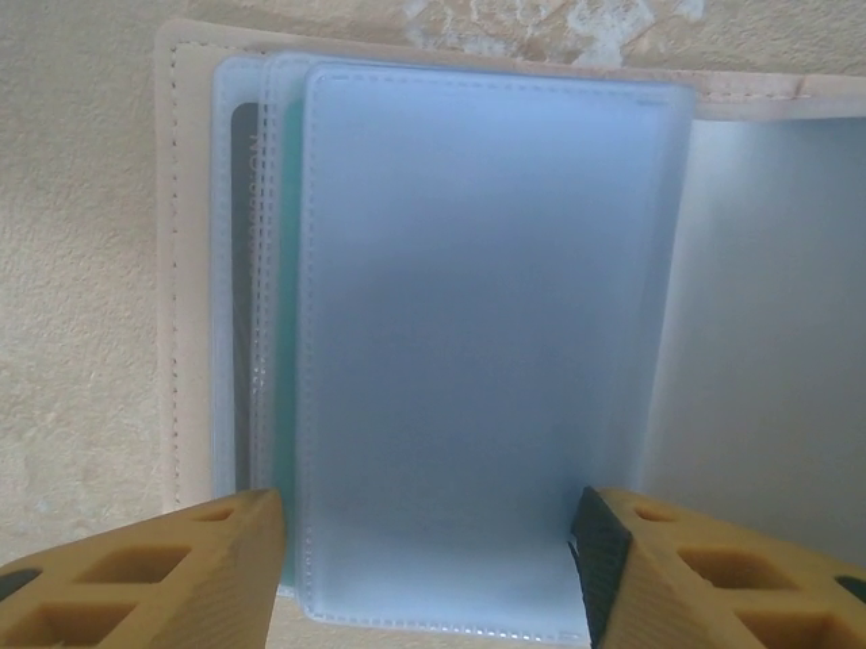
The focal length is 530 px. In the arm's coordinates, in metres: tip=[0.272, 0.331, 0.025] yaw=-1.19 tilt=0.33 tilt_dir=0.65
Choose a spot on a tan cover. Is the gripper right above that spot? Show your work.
Tan cover: at (191, 47)
Spot straight below the gripper: (433, 513)
Gap right in the picture ≈ -0.045 m
Gap up in the picture ≈ 0.082 m
Picture right, in the arm's axes = (cos(yaw), sin(yaw)) = (cos(-1.19), sin(-1.19)) = (0.372, -0.928)
Picture up, in the arm's axes = (-sin(yaw), cos(yaw)) = (0.928, 0.372)
Move = gap right × picture right + gap up × picture up = -0.045 × (0.372, -0.928) + 0.082 × (0.928, 0.372) = (0.059, 0.072) m
Target = tip + move = (0.272, 0.331) + (0.059, 0.072) = (0.331, 0.403) m
Distance to move = √(0.059² + 0.072²) = 0.093 m
Lined up (within 0.02 m)? 0.093 ≥ 0.02, so no
